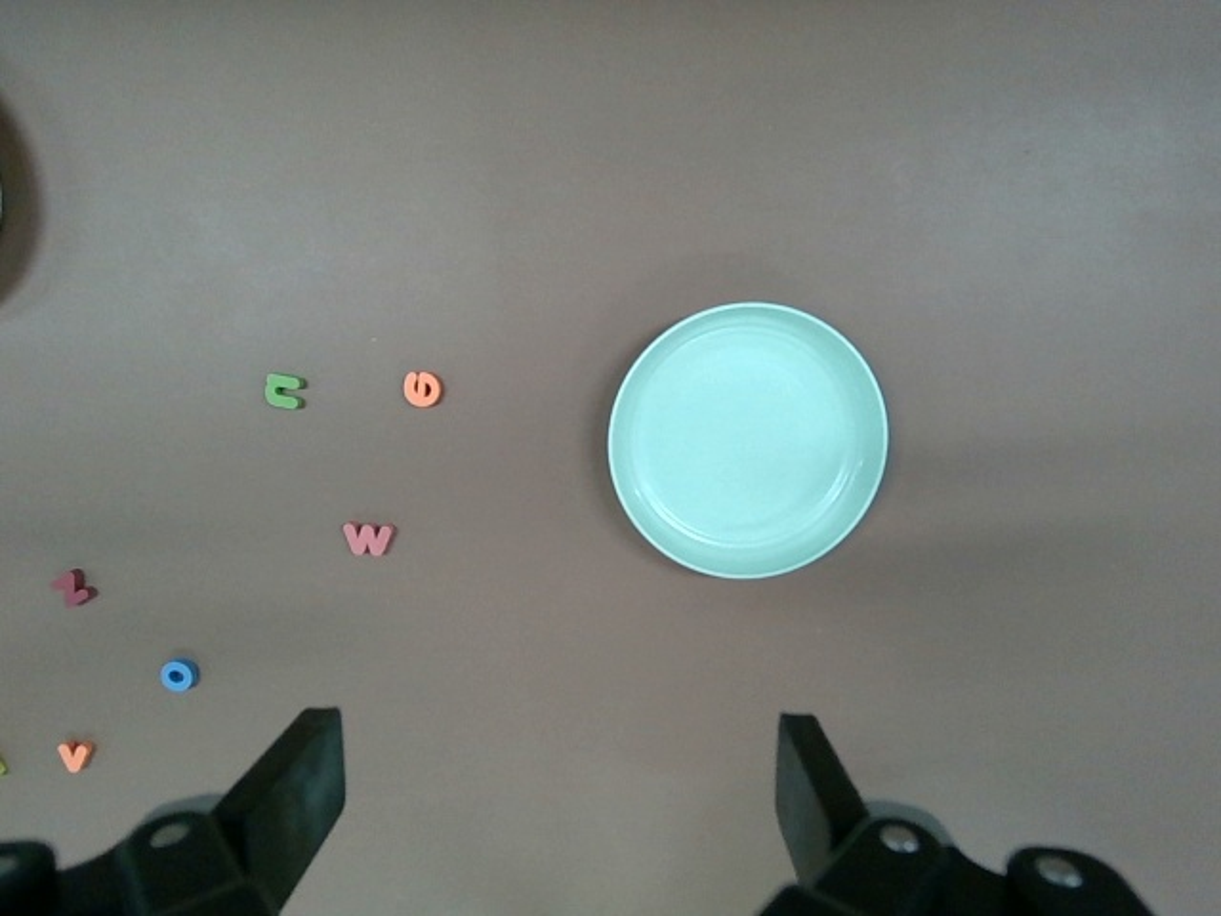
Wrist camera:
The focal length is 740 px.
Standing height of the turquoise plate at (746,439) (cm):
2
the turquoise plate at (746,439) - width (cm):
20
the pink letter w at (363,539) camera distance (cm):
56
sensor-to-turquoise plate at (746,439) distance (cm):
54
